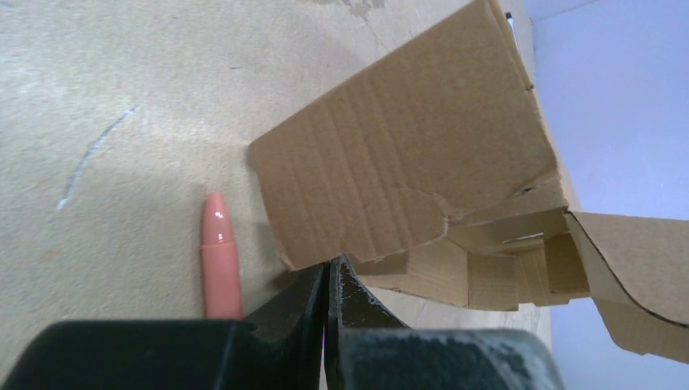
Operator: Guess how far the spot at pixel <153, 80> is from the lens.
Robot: 0.108 m from the camera.
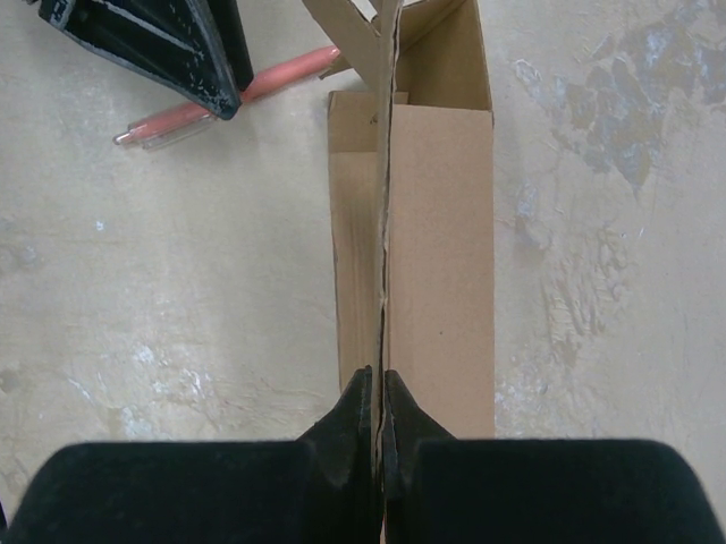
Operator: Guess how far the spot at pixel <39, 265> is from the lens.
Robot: 0.297 m from the camera.
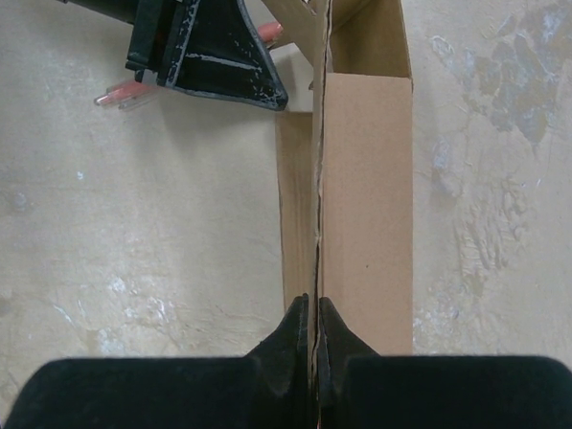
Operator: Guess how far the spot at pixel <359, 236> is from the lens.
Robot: 0.217 m from the camera.
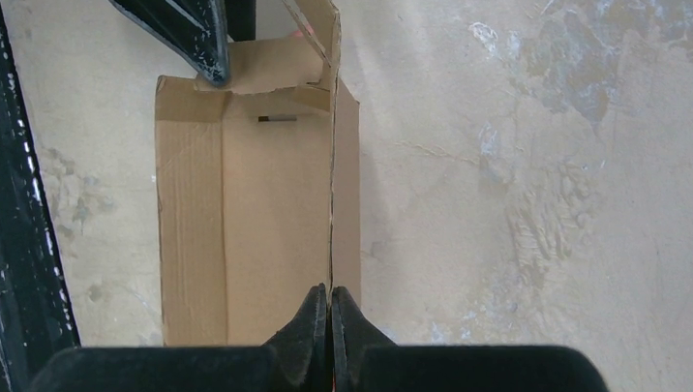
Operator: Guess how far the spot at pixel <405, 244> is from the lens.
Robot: 0.319 m from the camera.
